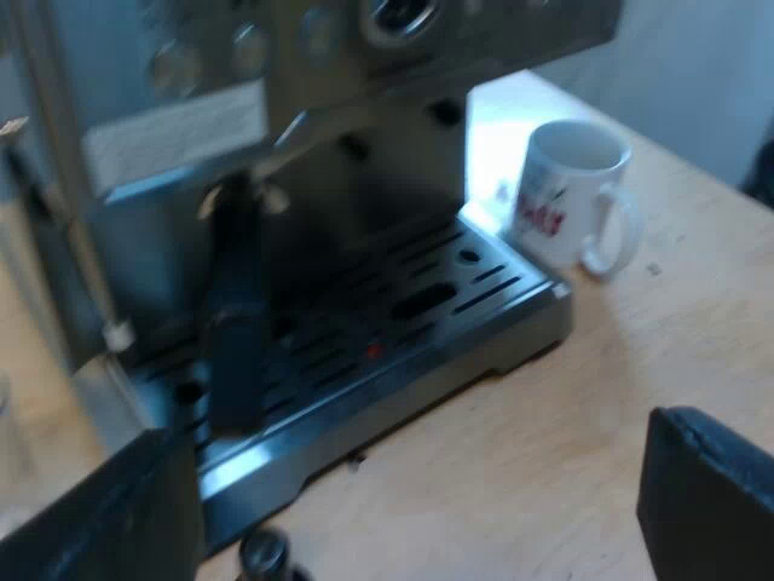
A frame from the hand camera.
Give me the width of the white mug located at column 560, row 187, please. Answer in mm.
91 mm, roughly.
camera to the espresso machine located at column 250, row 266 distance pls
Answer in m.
It's 0.303 m away.
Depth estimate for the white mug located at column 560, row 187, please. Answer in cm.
Depth: 56.6 cm.
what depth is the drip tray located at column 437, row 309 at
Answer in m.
Close to 0.494 m.
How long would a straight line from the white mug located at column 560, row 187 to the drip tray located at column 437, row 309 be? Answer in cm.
They're about 15.4 cm apart.
